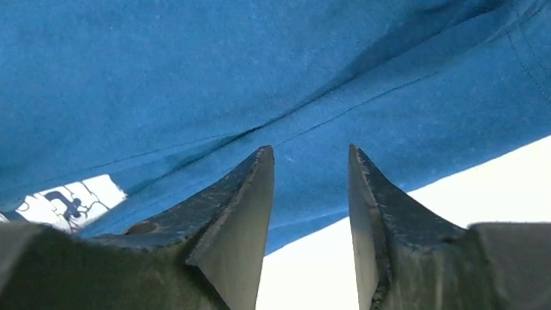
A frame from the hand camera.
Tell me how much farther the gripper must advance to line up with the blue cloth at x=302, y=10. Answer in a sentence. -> The remaining forward travel before the fingers are even with the blue cloth at x=302, y=10 is 8.4 cm.
